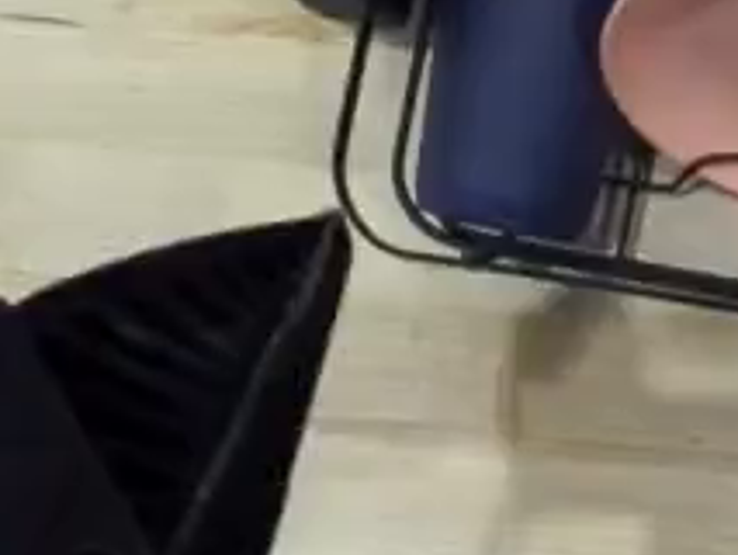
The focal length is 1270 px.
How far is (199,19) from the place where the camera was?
472 mm

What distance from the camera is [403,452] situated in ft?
1.464

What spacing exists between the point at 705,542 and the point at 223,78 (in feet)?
0.767

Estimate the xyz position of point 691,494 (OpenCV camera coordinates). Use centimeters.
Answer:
(10.8, 7.4, 42.7)

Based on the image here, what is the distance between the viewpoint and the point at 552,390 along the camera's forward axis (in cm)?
43.8

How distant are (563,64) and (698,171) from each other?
2.63 inches

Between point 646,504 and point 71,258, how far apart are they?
217 mm

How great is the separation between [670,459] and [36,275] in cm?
22.9

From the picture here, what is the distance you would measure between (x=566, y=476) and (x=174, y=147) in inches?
7.08

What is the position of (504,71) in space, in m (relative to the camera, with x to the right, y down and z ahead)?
(0.038, -0.059, 0.362)

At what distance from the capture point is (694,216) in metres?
0.432

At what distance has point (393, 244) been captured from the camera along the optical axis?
1.483ft

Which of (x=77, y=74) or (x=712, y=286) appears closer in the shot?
(x=712, y=286)

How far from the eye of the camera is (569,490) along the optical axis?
435mm

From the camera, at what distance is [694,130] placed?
1.261 ft

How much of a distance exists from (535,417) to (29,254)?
186 mm

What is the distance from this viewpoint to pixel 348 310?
0.453 meters

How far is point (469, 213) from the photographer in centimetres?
37.1

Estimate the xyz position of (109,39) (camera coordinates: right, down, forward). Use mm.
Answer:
(-92, -87, 478)
